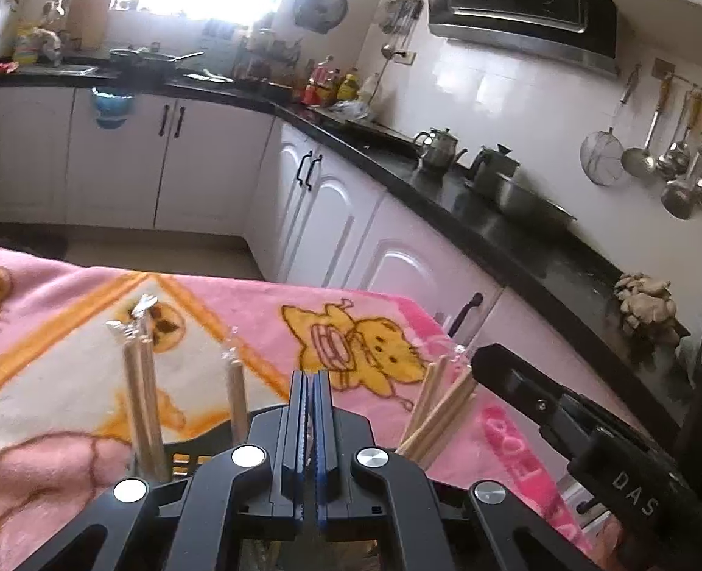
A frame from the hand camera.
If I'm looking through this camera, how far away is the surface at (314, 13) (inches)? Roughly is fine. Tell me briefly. Relative to the camera, the surface at (314, 13) sits at a depth of 64 in.
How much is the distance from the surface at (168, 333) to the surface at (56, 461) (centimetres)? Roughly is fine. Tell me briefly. The 3D distance between the surface at (168, 333) and the surface at (56, 461) comes to 21 cm.
